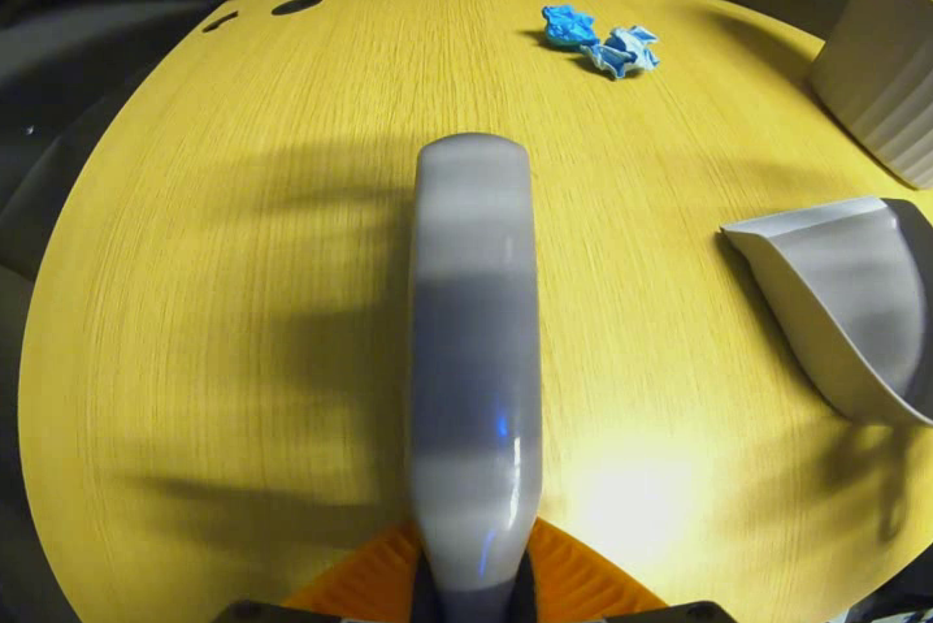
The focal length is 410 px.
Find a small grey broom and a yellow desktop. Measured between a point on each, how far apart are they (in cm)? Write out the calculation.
Small grey broom: pixel (476, 349), depth ≈ 10.1 cm
Yellow desktop: pixel (231, 311), depth ≈ 15.6 cm
Gap in the image plane ≈ 10.6 cm
Depth gap = 15.6 - 10.1 = 5.5 cm
Distance = √(gap in the image plane² + depth gap²) = √(10.6² + 5.5²) = 11.9 cm
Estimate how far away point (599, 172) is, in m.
0.18
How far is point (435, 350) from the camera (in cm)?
10.1
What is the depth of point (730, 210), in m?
0.18
